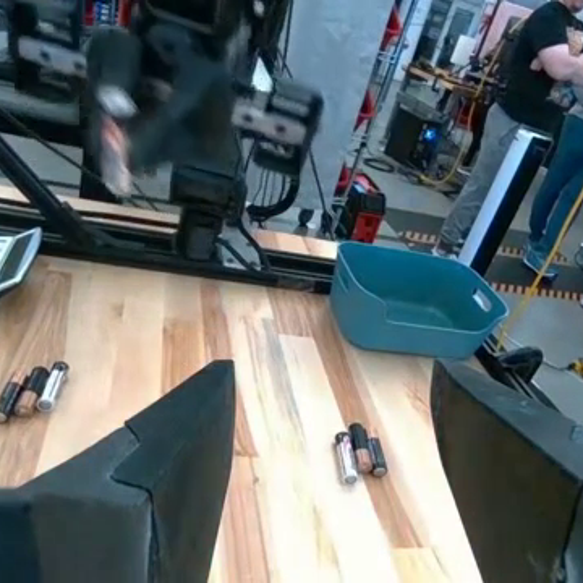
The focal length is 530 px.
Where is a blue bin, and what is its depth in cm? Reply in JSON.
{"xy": [415, 306], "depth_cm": 74.3}
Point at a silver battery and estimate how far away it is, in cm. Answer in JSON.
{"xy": [59, 371], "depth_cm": 45.0}
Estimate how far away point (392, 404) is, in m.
0.552
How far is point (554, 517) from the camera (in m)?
0.065
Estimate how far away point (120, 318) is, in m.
0.556
